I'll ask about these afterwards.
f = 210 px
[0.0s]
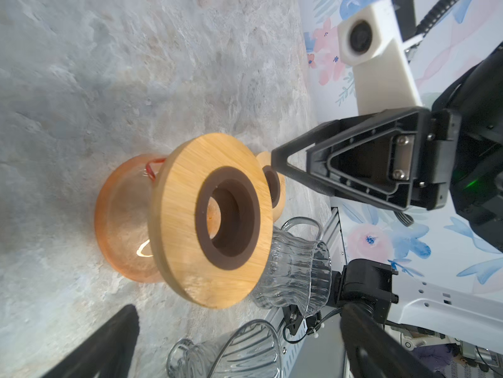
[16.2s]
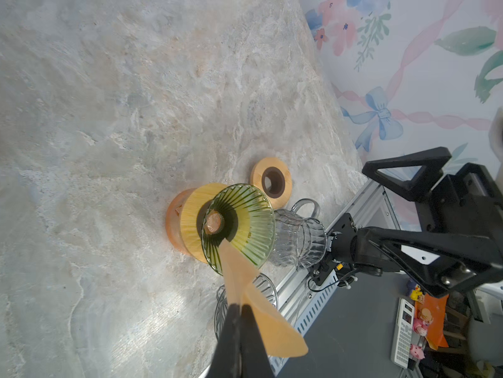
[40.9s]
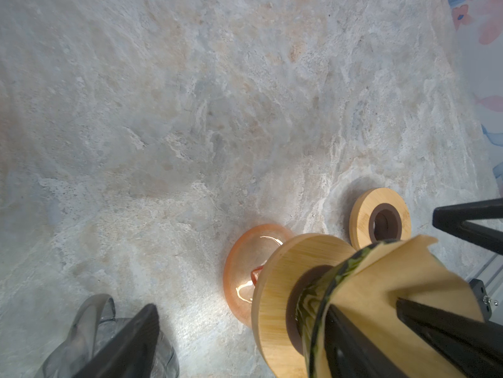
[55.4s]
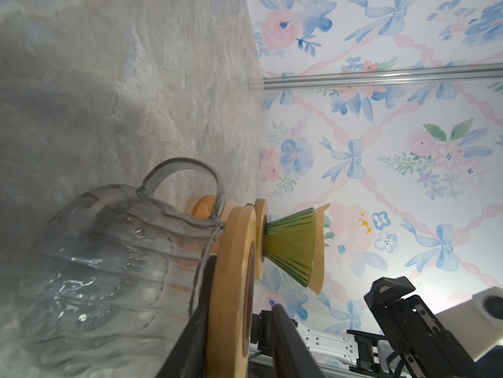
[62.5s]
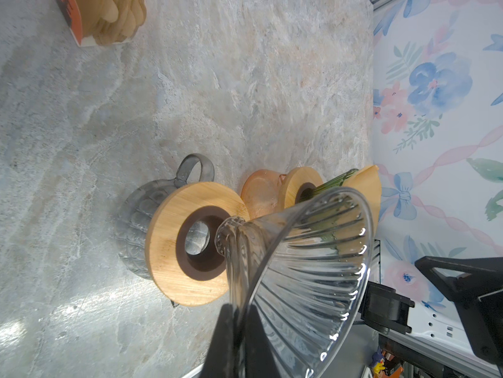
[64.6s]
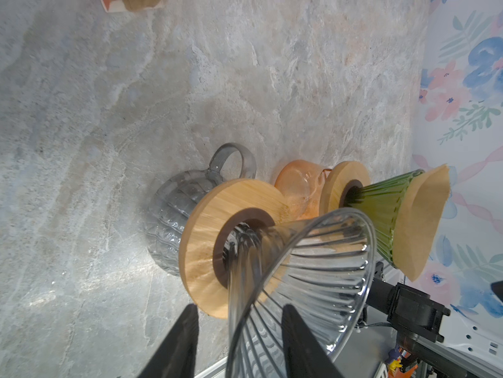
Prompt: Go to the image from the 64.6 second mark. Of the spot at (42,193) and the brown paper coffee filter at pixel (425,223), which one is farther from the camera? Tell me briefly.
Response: Probably the brown paper coffee filter at pixel (425,223).

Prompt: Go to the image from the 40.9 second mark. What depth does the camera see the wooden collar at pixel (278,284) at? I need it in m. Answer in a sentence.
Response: The camera is 0.140 m from the wooden collar at pixel (278,284).

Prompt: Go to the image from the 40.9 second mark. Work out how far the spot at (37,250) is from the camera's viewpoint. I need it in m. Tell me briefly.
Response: Depth: 0.168 m.

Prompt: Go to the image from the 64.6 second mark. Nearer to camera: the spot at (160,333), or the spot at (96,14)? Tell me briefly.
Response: the spot at (96,14)

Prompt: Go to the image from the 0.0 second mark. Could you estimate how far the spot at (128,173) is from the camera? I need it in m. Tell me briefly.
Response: 0.174 m, roughly.

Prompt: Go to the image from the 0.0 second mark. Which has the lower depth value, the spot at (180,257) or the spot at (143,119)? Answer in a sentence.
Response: The closer one is the spot at (180,257).

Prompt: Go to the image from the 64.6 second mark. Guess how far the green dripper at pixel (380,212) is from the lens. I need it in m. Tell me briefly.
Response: About 0.205 m from the camera.

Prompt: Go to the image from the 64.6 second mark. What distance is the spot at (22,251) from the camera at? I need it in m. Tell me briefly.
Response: About 0.159 m.

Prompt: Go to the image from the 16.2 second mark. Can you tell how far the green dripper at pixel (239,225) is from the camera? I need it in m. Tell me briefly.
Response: Looks like 0.281 m.

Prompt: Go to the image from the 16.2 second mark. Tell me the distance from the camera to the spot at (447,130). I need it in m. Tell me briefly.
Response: About 0.538 m from the camera.

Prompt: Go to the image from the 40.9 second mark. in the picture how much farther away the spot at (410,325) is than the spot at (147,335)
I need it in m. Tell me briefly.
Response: Roughly 0.036 m farther from the camera.

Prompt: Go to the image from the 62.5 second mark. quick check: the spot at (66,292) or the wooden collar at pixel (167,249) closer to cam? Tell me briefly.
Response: Looks like the wooden collar at pixel (167,249).

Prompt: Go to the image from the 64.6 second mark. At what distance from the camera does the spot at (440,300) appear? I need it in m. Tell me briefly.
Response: 0.679 m or so.

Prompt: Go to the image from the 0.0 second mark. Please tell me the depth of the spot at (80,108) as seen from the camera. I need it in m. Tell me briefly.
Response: Estimated at 0.155 m.

